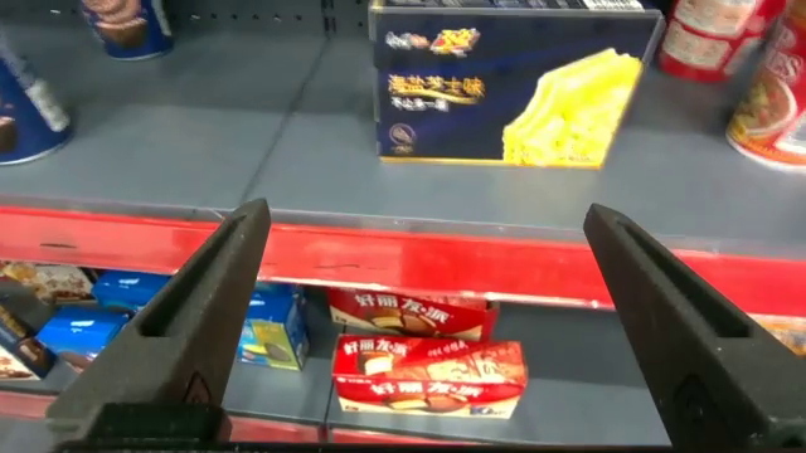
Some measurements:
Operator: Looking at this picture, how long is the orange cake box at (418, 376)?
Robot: It comes to about 0.227 m.
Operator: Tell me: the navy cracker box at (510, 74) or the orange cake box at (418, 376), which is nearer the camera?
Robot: The navy cracker box is the nearer one.
